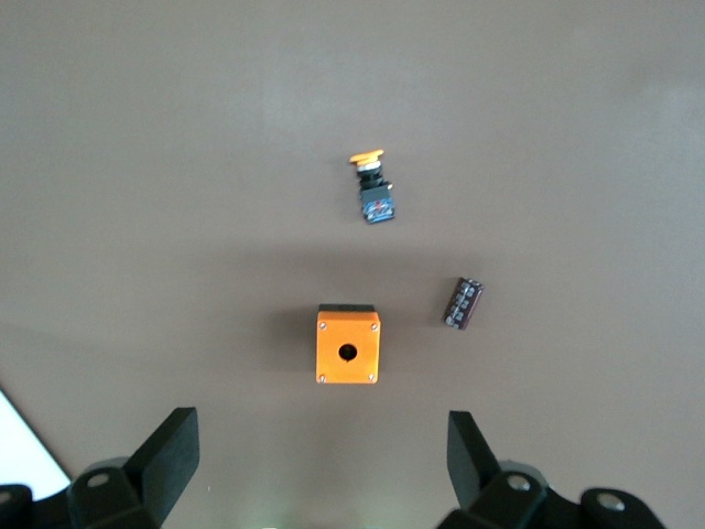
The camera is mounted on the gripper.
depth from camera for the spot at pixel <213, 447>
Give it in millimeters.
581
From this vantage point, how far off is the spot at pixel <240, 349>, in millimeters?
549
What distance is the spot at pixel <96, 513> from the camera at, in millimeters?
97
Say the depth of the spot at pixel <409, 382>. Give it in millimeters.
572
